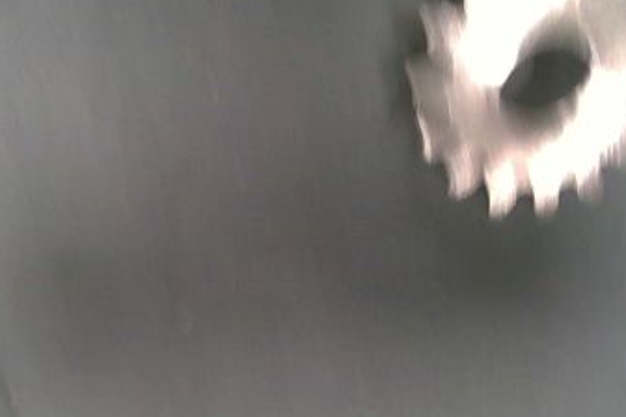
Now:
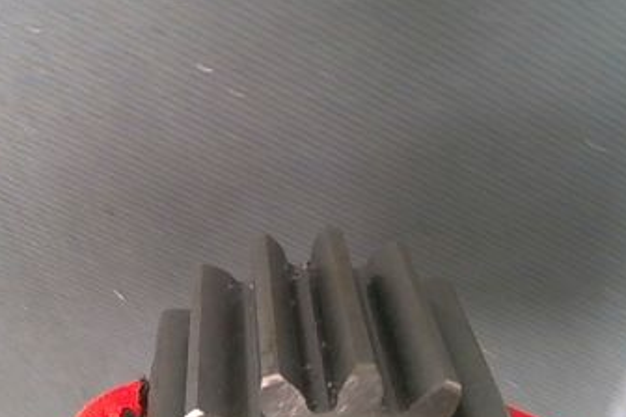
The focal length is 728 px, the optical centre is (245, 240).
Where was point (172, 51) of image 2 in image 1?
out of view
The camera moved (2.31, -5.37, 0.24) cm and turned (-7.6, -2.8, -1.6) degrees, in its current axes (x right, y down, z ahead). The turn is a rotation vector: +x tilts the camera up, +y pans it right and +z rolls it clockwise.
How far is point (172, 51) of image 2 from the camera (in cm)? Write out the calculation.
Match in image 1: out of view, so can't triangulate
Depth by eye ≈ 10.5 cm
